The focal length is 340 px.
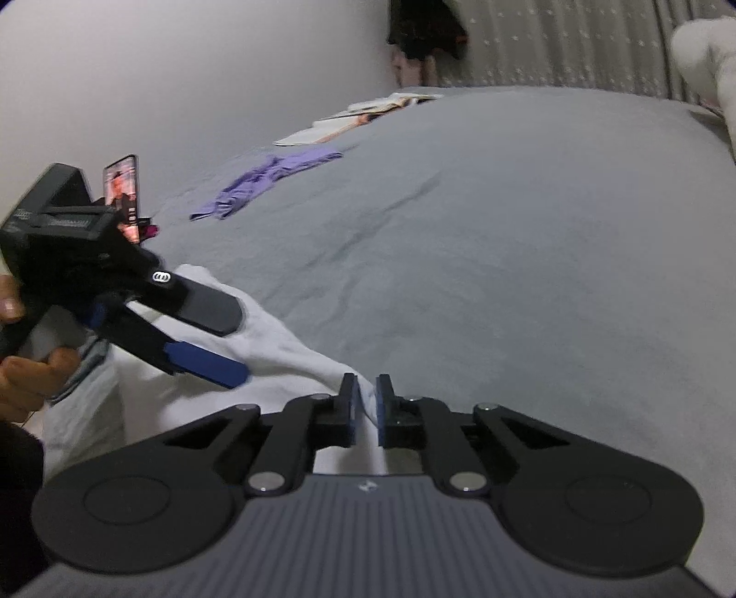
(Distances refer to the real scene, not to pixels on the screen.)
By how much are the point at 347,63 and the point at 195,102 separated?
3.508ft

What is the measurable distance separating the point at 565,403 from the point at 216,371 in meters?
0.208

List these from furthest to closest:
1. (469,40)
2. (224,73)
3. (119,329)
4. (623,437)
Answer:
1. (469,40)
2. (224,73)
3. (119,329)
4. (623,437)

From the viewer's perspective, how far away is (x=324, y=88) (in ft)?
6.200

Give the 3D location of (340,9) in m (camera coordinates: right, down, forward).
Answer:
(-0.201, -1.979, 1.701)

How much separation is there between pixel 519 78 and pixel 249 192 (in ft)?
7.217

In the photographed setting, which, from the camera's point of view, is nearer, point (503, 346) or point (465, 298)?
point (503, 346)

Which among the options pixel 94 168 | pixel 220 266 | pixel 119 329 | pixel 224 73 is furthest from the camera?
pixel 224 73

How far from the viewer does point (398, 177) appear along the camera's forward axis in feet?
1.534

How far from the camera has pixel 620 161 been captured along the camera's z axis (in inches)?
13.96

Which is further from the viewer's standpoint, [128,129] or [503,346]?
[128,129]

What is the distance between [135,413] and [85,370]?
0.553ft

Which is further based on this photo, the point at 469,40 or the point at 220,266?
the point at 469,40

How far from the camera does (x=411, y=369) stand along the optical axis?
19.6 cm

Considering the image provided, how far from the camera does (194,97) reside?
55.38 inches

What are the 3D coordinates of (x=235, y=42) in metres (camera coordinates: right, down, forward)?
(-0.753, -1.449, 1.408)

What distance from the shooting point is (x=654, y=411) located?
0.122m

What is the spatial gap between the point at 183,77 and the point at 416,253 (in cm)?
182.5

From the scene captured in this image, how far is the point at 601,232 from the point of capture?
24.6 centimetres

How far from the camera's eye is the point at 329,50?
1.792 m

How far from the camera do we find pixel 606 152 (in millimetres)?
390

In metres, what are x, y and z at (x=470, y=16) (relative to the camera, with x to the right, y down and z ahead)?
(0.718, -2.030, 1.742)

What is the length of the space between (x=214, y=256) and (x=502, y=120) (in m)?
0.639
